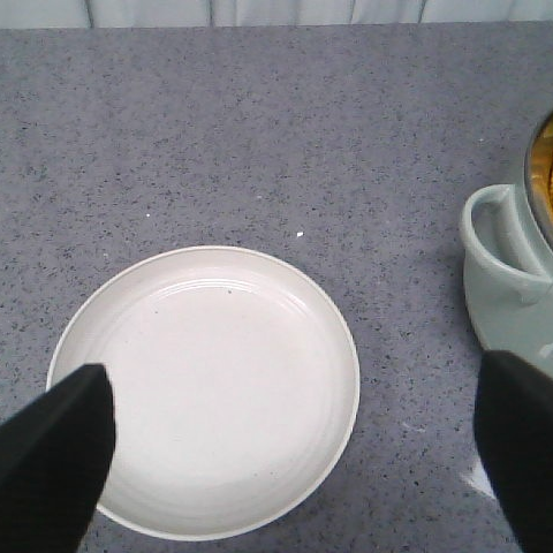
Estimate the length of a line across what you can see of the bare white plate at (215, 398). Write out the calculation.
Actual span ≈ 19.4 cm
Edge pixels: (156, 255), (267, 522)
Span in the image = √((267 − 156)² + (522 − 255)²) = 289 px
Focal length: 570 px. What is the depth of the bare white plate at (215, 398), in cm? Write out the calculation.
Distance from the camera = focal length × actual span ÷ span in the image = 570 × 19.4 ÷ 289 = 38.3 cm
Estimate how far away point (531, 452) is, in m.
0.098
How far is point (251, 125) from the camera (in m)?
0.547
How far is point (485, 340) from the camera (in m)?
0.376
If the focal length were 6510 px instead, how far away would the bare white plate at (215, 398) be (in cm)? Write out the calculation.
Distance from the camera = focal length × actual span ÷ span in the image = 6510 × 19.4 ÷ 289 = 437.0 cm
